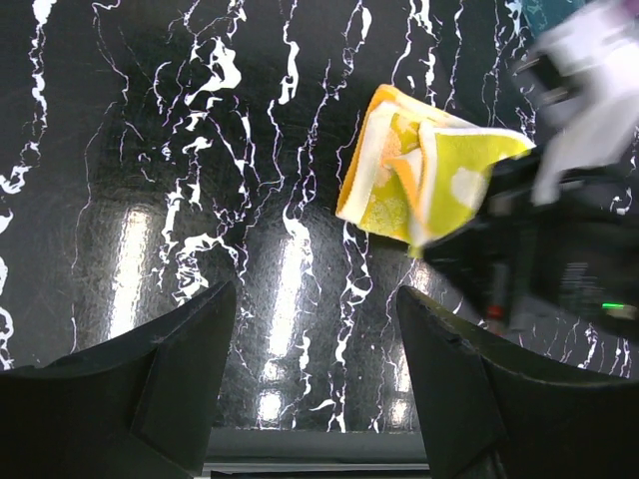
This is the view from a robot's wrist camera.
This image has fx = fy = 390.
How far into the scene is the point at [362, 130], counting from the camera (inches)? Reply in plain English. The distance between the lens and the point at [362, 130] is 13.0in.
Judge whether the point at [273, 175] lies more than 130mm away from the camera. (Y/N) Y
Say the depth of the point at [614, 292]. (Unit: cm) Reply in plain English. The point at [614, 292] has a depth from the camera of 16.8cm.
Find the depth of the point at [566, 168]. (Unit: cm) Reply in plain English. From the viewpoint of this photo, the point at [566, 168] is 19.4cm away.
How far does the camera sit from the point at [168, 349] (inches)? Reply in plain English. The depth of the point at [168, 349] is 3.3in.
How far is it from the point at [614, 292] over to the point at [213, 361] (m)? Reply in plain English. The distance of the point at [614, 292] from the point at [213, 361] is about 0.170m.
